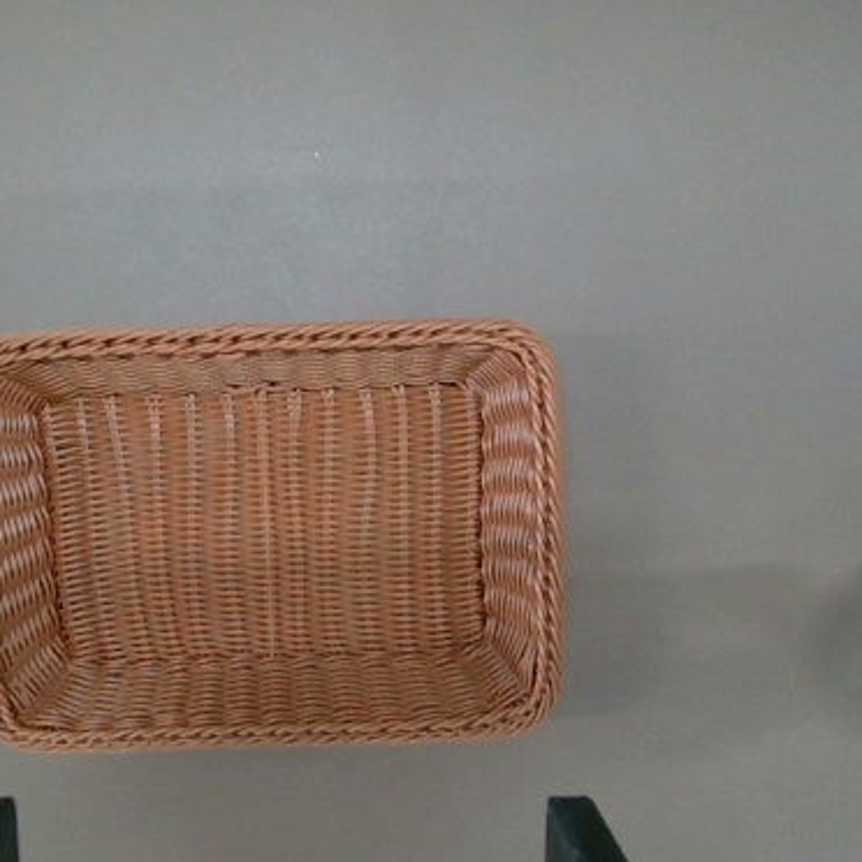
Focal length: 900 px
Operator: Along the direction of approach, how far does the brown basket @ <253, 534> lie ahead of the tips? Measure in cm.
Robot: Around 39.9 centimeters.
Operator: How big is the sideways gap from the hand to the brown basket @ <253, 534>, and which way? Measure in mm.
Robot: 45 millimeters left.
